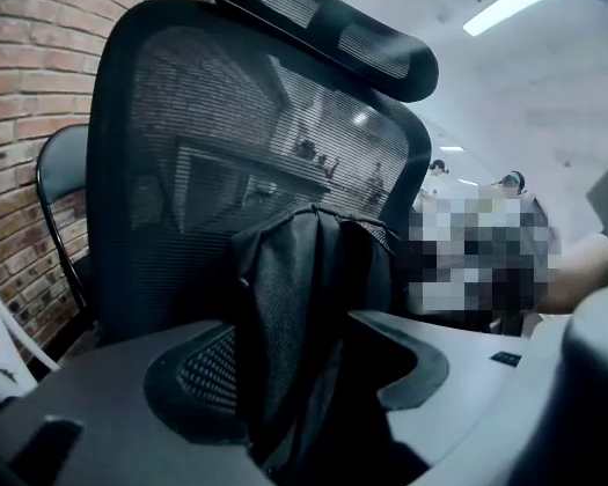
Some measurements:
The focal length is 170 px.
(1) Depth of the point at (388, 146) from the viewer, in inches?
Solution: 10.5 inches from the camera.
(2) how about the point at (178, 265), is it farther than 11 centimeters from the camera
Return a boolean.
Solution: True
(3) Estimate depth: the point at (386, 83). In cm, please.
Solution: 19.9 centimeters or so.
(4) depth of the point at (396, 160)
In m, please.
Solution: 0.283 meters from the camera.
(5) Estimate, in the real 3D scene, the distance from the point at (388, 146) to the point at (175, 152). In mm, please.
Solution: About 319 millimeters, straight-line.
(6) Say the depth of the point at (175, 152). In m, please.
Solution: Approximately 0.133 meters.
